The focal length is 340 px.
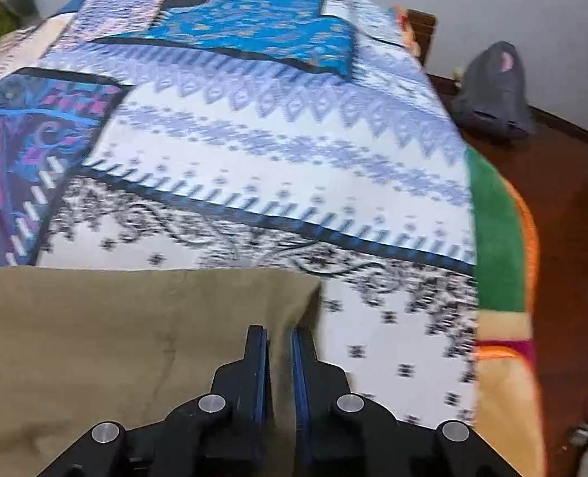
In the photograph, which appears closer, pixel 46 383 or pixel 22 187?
pixel 46 383

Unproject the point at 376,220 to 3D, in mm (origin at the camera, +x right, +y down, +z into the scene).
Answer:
(44, -10, 178)

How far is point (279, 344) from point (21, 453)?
0.366ft

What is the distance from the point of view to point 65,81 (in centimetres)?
18.5

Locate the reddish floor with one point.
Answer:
[578,221]

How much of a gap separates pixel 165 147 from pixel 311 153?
84 mm

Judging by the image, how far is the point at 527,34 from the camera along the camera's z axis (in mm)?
1048

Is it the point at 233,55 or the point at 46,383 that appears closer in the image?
the point at 46,383

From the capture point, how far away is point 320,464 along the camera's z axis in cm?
5.9

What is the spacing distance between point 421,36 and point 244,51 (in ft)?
2.081

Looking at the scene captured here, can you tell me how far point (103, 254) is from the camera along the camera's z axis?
0.153m

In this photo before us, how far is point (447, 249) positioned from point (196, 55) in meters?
0.206

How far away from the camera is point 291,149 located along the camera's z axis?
0.626 feet

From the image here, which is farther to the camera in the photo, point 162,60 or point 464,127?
point 464,127

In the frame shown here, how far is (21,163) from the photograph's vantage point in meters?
0.157

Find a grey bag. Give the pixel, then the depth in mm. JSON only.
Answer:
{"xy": [494, 91], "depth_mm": 1056}

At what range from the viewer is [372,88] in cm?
22.0

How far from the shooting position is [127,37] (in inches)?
8.23

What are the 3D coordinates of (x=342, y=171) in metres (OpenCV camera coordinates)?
(0.027, -0.037, 0.188)
